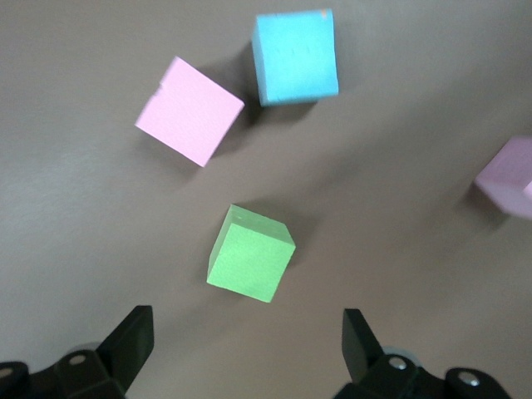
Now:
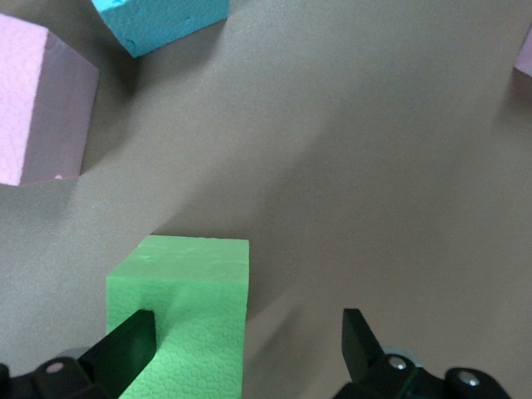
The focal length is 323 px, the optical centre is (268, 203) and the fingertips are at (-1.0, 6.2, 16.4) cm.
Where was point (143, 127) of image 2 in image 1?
[250, 144]
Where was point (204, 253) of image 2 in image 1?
[268, 225]
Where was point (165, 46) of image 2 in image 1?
[280, 106]
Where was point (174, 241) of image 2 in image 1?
[248, 212]
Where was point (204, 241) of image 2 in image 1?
[263, 217]
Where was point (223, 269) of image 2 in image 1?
[282, 236]
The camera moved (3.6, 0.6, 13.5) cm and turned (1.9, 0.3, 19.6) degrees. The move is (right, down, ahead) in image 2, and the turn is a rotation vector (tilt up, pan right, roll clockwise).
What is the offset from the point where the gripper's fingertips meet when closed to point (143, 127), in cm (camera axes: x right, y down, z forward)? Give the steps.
Match in image 1: (250, 144)
Lens distortion: small
With the camera's turn undone = (250, 144) rotated by (-1.9, -0.3, -19.6) degrees = (232, 164)
Disparity in x = 232 − 143 = 89 px
Pixels from centre = 232 − 268 = -36 px
Depth = (focal length × move right − pixels from centre × move ahead) / disparity = (323 × 3.6 − (-36) × 13.5) / 89 = (1162.8 − (-486)) / 89 = 1648.8 / 89 = 18.5 cm
Right of the camera = (x − centre x) × depth / focal length = (143 − 268) × 18.5 / 323 = -7.2 cm
Down from the camera = (y − centre y) × depth / focal length = (127 − 203) × 18.5 / 323 = -4.4 cm
From the fingertips = (right, down, depth) − fingertips = (-7.2, -4.4, 18.5) − (-1.0, 6.2, 16.4) = (-6.2, -10.6, 2.1) cm
Would the fingertips close on that exact spot? no
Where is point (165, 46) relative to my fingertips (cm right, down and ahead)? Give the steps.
Match in image 1: (280, 106)
Lens distortion: small
With the camera's turn undone = (280, 106) rotated by (-1.9, -0.3, -19.6) degrees = (247, 119)
Disparity in x = 247 − 165 = 82 px
Pixels from centre = 247 − 268 = -21 px
Depth = (focal length × move right − pixels from centre × move ahead) / disparity = (323 × 3.6 − (-21) × 13.5) / 82 = (1162.8 − (-283.5)) / 82 = 1446.3 / 82 = 17.6 cm
Right of the camera = (x − centre x) × depth / focal length = (165 − 268) × 17.6 / 323 = -5.6 cm
Down from the camera = (y − centre y) × depth / focal length = (46 − 203) × 17.6 / 323 = -8.6 cm
From the fingertips = (right, down, depth) − fingertips = (-5.6, -8.6, 17.6) − (-1.0, 6.2, 16.4) = (-4.6, -14.8, 1.2) cm
Would the fingertips close on that exact spot? no
